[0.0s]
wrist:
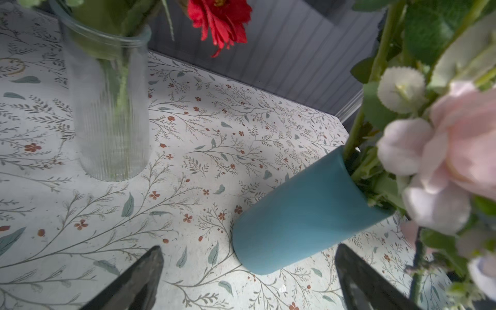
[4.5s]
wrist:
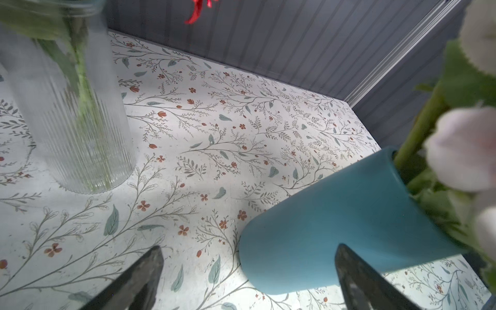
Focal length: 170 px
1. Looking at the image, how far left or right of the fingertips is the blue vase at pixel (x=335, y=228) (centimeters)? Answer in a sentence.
The TCP must translate sideways to align with the blue vase at pixel (x=335, y=228), by 6.5 cm to the right.
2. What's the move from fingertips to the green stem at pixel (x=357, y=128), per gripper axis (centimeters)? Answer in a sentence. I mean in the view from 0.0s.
The displacement from the fingertips to the green stem at pixel (x=357, y=128) in the end-effector frame is 10.1 cm to the right, 3.7 cm up and 8.8 cm forward.
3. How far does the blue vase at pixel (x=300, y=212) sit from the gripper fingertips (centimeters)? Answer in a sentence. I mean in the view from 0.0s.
The gap between the jaw tips and the blue vase at pixel (x=300, y=212) is about 10.2 cm.
